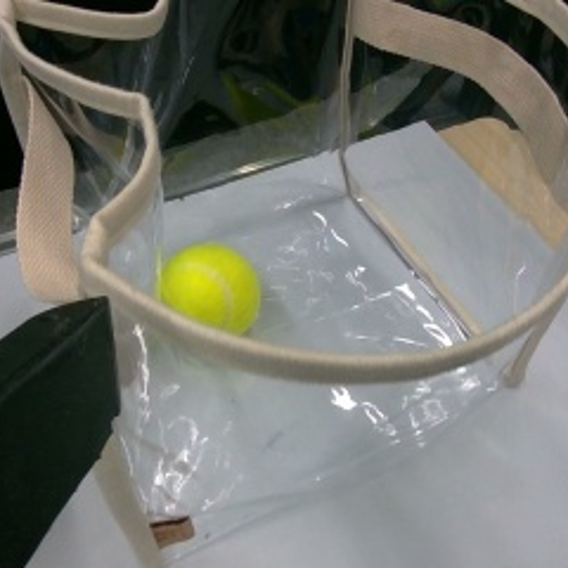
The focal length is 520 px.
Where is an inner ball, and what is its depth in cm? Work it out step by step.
Location: (211, 285)
Endpoints: (169, 262), (260, 307)
Size in the image = √((260 − 169)² + (307 − 262)²) = 102 px
True size ≈ 6.2 cm
Depth = focal length × true size / size in the image = 520 × 6.2 / 102 = 31.6 cm
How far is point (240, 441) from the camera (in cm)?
31.1
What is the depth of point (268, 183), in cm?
44.4
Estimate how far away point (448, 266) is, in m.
0.394
